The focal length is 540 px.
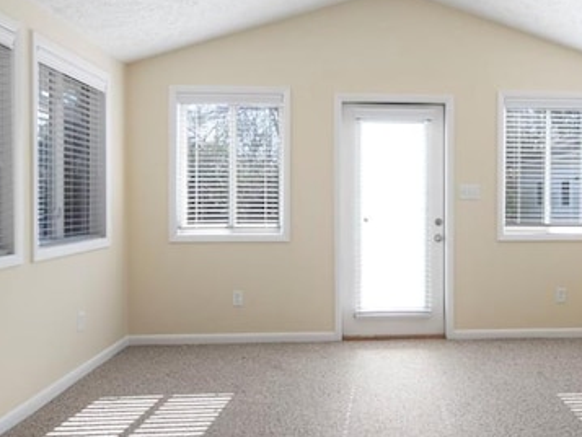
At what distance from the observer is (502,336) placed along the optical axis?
4.54 metres

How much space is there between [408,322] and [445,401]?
1.46m

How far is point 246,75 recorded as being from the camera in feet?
15.0

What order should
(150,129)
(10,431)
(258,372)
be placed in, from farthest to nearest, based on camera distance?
(150,129), (258,372), (10,431)

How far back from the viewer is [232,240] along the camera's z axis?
15.3 ft

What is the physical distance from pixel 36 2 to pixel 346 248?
9.25 ft

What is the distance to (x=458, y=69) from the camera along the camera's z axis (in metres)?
4.43

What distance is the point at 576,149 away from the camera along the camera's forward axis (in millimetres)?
4501

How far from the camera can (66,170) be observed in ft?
12.8

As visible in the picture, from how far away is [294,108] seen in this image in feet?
14.9

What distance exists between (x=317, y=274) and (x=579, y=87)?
9.17 ft

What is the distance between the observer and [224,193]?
15.5 ft

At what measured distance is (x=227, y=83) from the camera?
4.58 metres

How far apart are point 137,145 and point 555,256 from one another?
144 inches

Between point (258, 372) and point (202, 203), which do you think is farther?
point (202, 203)

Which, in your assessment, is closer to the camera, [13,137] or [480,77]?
[13,137]

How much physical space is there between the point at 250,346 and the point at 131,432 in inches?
63.2

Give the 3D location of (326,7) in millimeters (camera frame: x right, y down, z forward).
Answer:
(306, -1796, 4485)

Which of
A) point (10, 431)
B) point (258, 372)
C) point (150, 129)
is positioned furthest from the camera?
point (150, 129)

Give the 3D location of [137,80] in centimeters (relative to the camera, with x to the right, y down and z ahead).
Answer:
(-126, -116, 465)

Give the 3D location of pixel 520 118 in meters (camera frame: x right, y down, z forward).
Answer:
(2.01, -0.87, 4.48)

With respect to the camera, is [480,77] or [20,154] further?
[480,77]

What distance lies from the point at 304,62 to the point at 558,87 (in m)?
2.21
